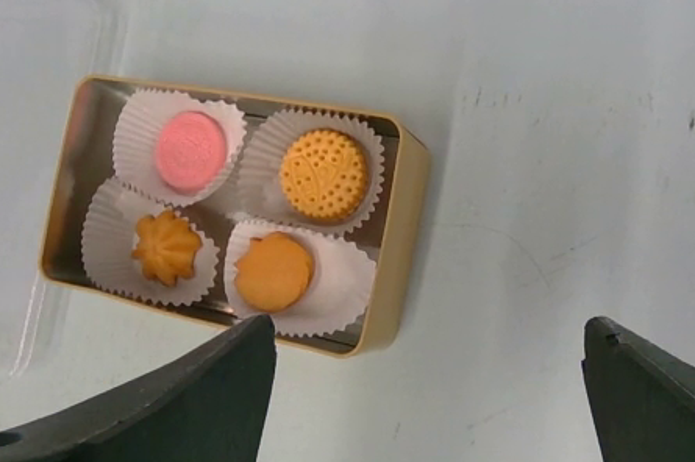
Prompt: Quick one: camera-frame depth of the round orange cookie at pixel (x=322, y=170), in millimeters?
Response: The camera is 321 millimeters from the round orange cookie at pixel (x=322, y=170).

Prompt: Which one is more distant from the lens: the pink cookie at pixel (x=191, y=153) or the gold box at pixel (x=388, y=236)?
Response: The pink cookie sits farther back.

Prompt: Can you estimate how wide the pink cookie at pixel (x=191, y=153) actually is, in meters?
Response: Just about 0.045 meters.

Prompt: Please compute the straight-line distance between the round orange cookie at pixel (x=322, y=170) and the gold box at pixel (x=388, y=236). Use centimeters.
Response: Roughly 6.5 centimeters.

